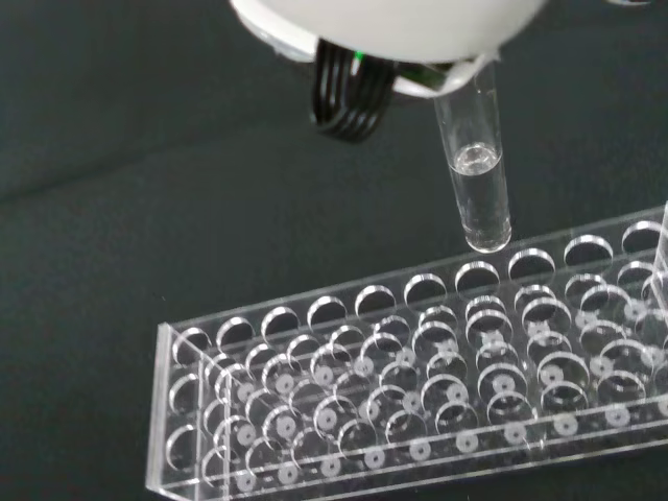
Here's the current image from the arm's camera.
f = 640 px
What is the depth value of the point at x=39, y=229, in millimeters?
About 494 mm.
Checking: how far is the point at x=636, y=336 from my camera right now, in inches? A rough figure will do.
Looks like 13 in.
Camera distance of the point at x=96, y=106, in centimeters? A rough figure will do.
Close to 55 cm.
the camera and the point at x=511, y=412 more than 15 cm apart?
yes
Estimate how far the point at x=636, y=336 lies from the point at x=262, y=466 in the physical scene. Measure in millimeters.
Estimated: 203 mm.
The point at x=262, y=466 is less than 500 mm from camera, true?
yes
